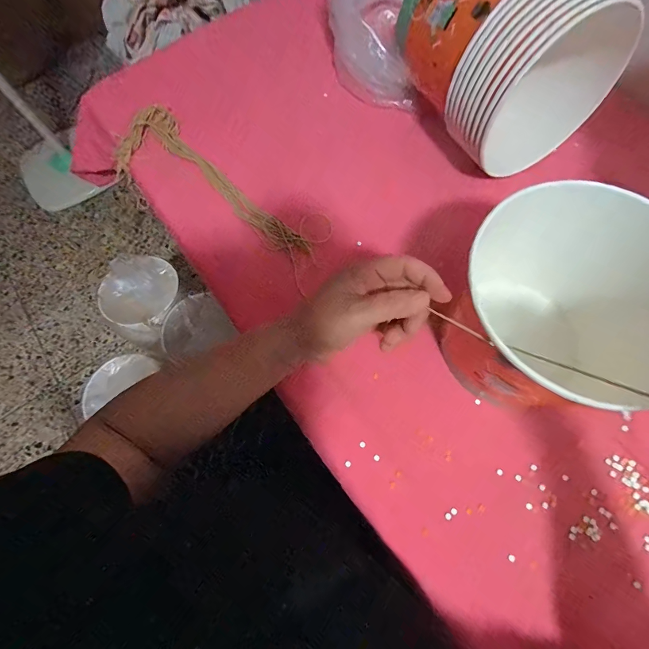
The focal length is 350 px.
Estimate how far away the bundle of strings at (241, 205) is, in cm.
41.7
